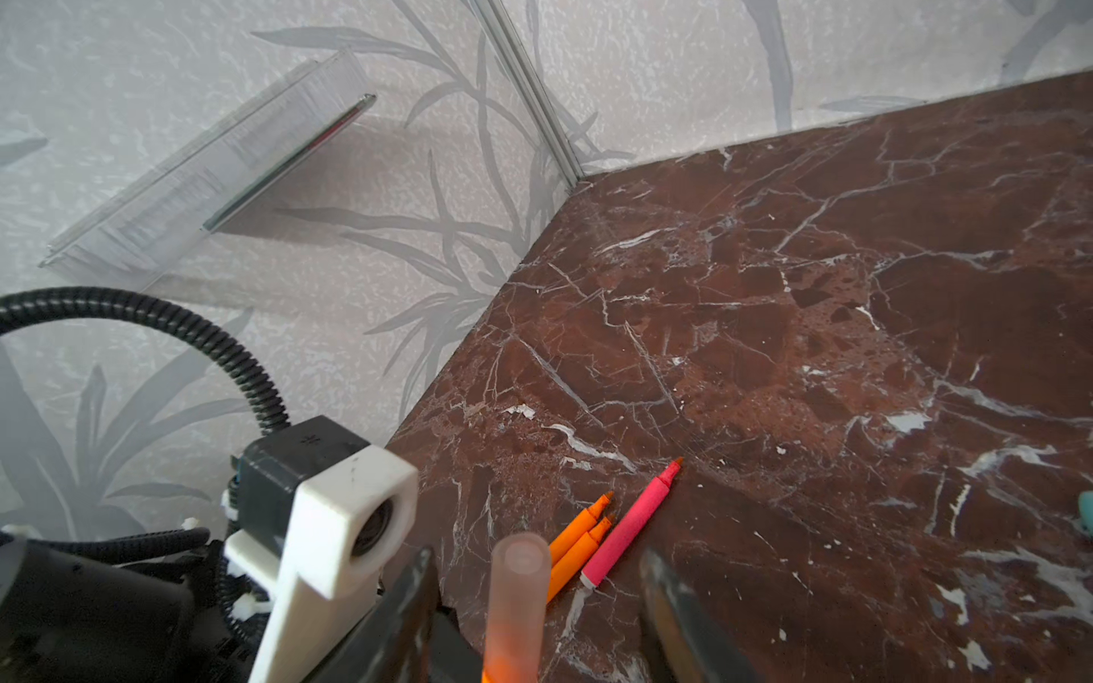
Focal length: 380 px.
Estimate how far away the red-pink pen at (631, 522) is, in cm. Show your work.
Actual span ≈ 12.3 cm
Endpoints: (584, 584), (682, 458)
Span in pixels = √((682 - 584)² + (584 - 458)²) = 160 px
Distance = focal length × actual span / span in pixels = 380 × 12.3 / 160 = 29.2 cm
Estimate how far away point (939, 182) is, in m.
0.354
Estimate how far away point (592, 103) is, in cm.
68.8
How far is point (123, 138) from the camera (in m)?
0.420
